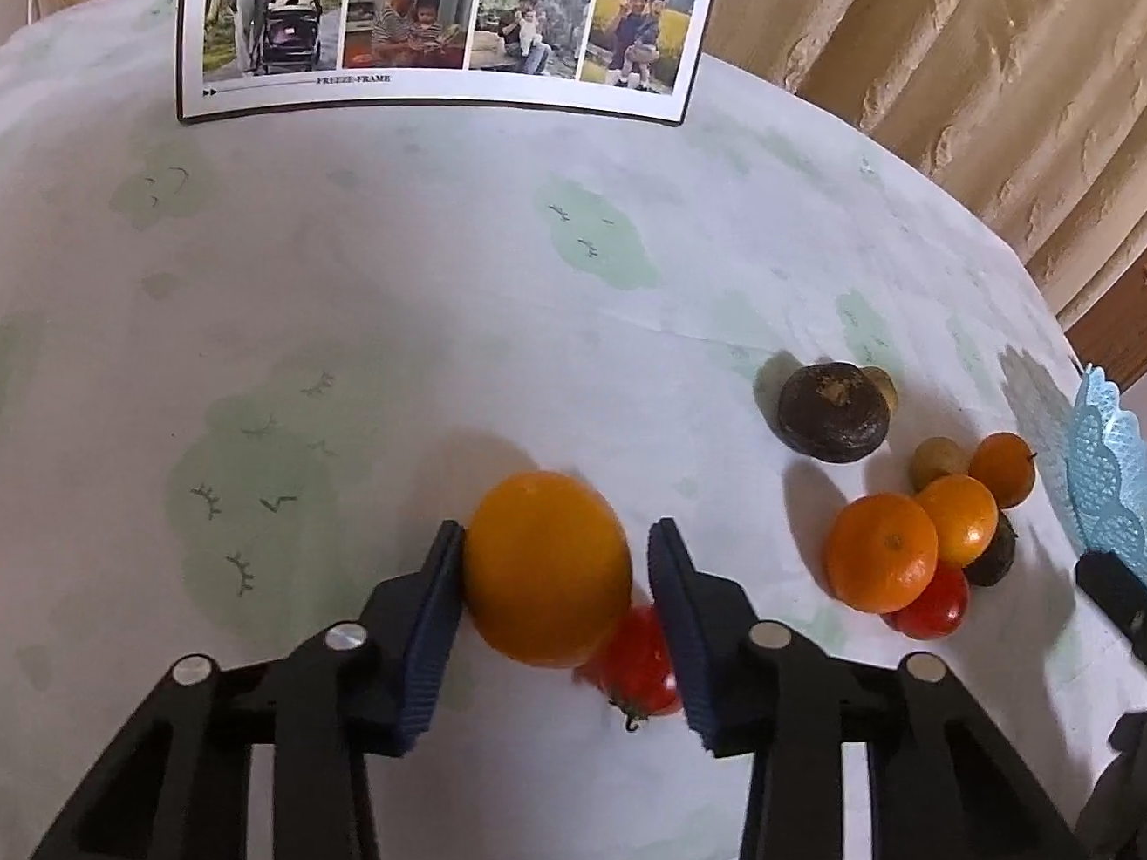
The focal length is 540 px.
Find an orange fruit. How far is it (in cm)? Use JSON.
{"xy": [546, 559], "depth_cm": 10.0}
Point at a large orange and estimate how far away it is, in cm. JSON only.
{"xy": [958, 504], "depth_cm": 15.3}
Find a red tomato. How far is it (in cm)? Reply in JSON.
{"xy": [938, 610], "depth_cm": 13.5}
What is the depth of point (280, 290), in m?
0.154
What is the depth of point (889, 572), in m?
0.131
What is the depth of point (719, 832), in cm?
10.1
